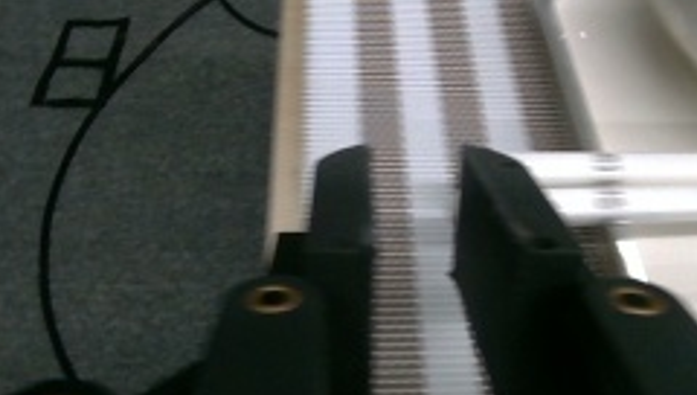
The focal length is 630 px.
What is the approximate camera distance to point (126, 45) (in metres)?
1.096

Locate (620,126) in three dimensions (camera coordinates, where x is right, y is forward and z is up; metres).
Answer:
(0.075, 0.171, 0.020)

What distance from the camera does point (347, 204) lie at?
0.288 feet

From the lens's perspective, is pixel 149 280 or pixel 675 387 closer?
pixel 675 387

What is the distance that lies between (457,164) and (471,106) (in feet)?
0.068

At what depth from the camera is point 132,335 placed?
0.830 m

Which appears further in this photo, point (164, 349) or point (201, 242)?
point (201, 242)

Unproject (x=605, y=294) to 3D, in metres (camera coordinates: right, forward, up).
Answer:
(0.029, 0.071, -0.011)

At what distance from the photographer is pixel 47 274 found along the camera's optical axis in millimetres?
874

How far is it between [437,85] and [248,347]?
0.422ft

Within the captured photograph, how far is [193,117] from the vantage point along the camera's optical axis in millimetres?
1014

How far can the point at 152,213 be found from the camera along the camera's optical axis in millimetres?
921

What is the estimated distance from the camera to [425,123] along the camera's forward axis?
0.562 ft

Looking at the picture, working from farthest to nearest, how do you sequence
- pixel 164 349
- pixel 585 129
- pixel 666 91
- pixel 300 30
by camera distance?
pixel 164 349, pixel 300 30, pixel 666 91, pixel 585 129

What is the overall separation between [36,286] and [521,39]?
0.843 meters

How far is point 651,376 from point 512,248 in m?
0.023

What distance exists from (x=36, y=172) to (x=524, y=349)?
1.012m

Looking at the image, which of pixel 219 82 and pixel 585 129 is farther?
pixel 219 82

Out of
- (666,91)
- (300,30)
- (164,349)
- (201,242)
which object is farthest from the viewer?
(201,242)

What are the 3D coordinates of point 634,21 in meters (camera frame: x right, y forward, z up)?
(0.090, 0.192, 0.055)

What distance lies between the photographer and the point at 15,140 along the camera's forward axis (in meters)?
0.989

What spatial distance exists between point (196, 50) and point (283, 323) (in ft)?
3.572

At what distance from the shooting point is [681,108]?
17.4 centimetres
